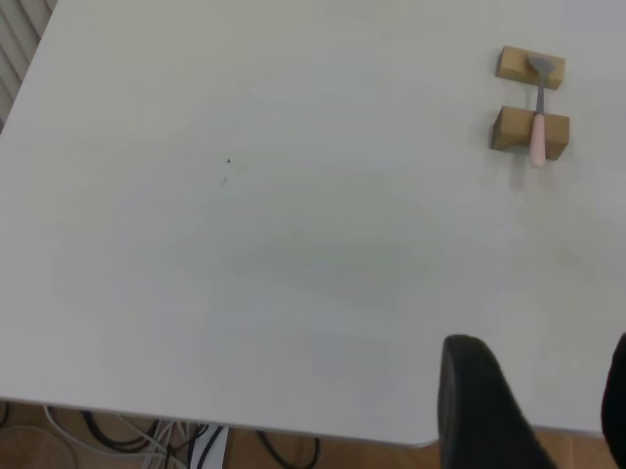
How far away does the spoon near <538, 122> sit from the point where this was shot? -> 534 mm
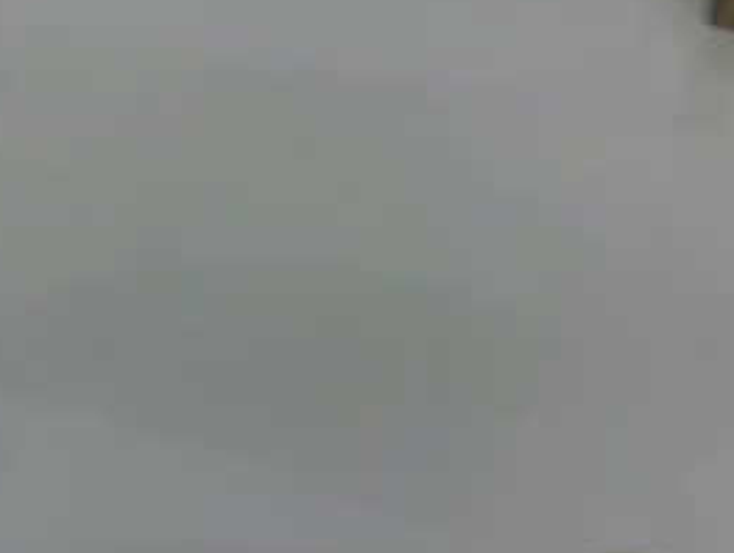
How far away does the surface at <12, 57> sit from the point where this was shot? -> 544 mm
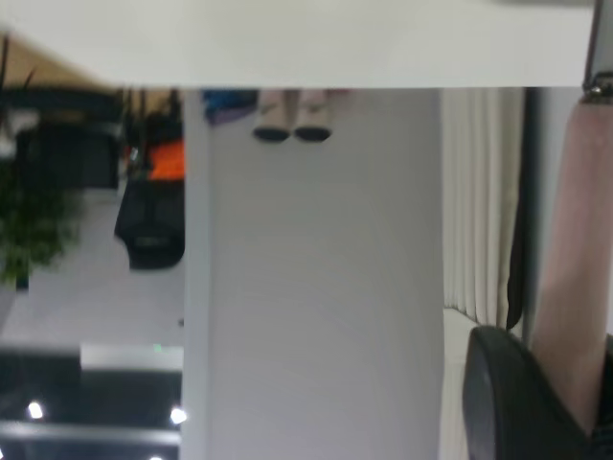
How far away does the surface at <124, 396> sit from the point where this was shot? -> 4064 mm
